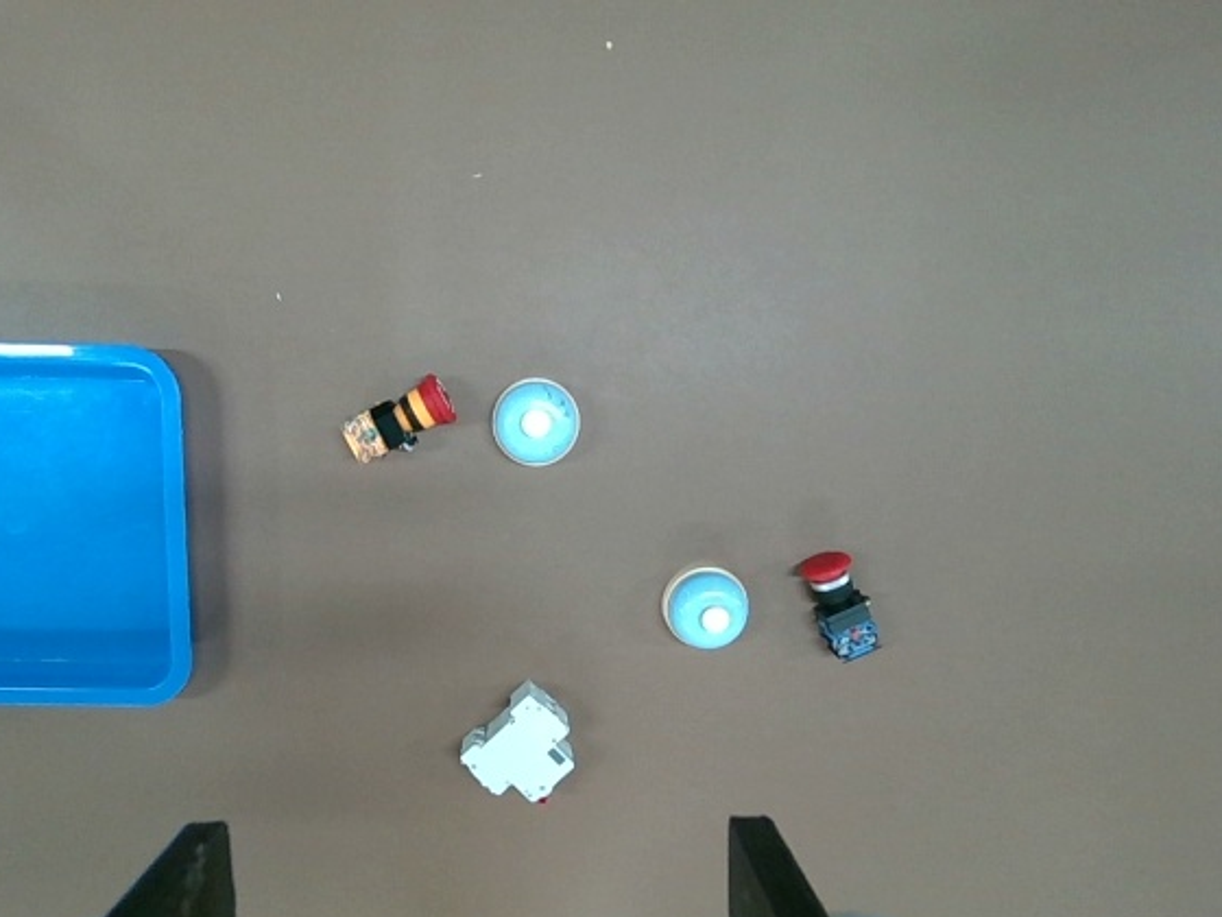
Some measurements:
For horizontal centring in the image, the blue tray at (9, 479) has to move to the right.
The white circuit breaker lies, in relation to the blue tray at (9, 479), on the right side of it in the image.
In image terms, the vertical direction the white circuit breaker must move to reach the blue tray at (9, 479) is up.
